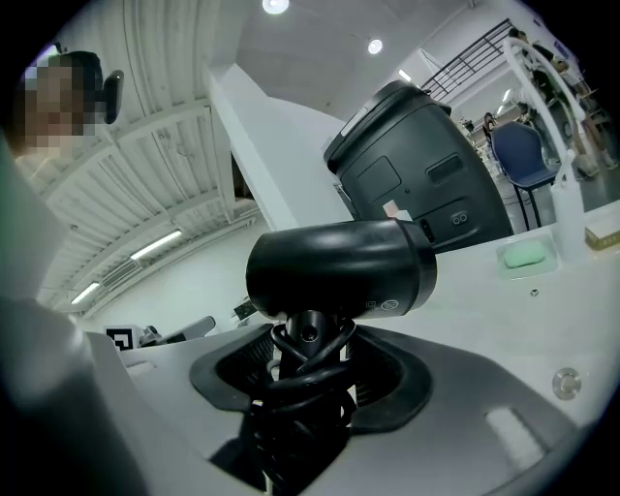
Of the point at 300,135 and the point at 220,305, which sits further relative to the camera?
the point at 220,305

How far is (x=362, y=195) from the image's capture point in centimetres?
60.3

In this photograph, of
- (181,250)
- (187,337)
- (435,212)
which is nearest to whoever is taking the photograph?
(187,337)

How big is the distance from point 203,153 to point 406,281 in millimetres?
2584

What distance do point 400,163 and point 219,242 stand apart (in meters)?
4.123

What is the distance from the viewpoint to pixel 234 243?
12.373ft

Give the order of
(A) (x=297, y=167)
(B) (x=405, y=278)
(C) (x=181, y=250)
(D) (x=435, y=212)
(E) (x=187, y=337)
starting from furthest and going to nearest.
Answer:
1. (C) (x=181, y=250)
2. (A) (x=297, y=167)
3. (D) (x=435, y=212)
4. (E) (x=187, y=337)
5. (B) (x=405, y=278)

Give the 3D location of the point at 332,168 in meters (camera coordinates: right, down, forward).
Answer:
(0.109, -0.387, 0.628)

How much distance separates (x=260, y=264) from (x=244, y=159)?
0.774 m

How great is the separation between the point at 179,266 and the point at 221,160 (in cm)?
288.3

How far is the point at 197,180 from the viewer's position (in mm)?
1957

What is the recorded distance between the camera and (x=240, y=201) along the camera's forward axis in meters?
2.939

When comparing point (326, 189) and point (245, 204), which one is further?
point (245, 204)

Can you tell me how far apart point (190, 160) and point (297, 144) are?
2.063m

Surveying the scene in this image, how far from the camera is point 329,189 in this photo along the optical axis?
0.581 meters

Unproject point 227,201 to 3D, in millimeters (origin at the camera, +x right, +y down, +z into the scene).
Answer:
(-1653, -977, 2639)

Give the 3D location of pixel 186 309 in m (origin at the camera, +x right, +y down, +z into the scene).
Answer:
(-2.931, 1.408, 2.744)

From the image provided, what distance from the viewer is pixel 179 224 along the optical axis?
236.0 centimetres

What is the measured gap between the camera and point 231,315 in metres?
3.213

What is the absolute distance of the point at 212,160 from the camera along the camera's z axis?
1.793 m

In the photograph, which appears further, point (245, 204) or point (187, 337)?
point (245, 204)

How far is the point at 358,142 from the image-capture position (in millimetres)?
493

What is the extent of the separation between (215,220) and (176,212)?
4.332 feet
